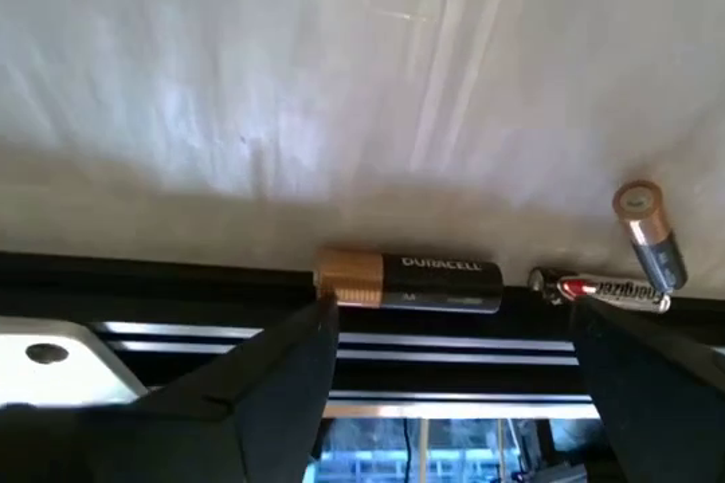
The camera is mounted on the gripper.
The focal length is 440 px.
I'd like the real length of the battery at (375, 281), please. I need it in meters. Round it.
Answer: 0.05
